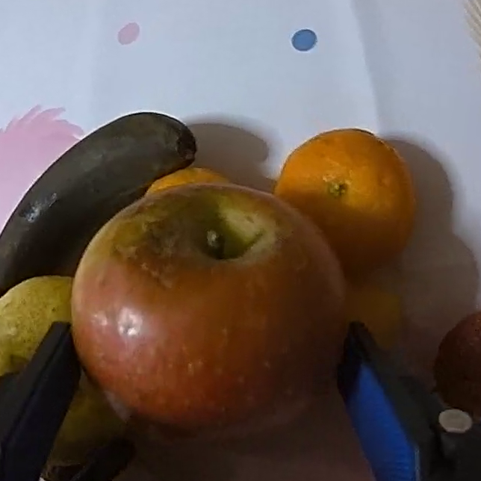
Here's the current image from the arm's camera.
If pixel rows were numbered from the bottom of the photo upward, which of the apple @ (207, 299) or the smaller orange @ (348, 181) would sit on a lower-numbered row?
The apple.

Scanning the photo from the right edge inward, does the smaller orange @ (348, 181) show up later than the apple?
No.

Suppose you stand behind the camera facing the same way. Which shoulder, left or right, is the smaller orange @ (348, 181) farther from?
Left.

If you scatter-plot the objects' pixel coordinates on matplotlib's default y-up axes without inverting them, which of the smaller orange @ (348, 181) or the apple is plotted higher?
The apple.

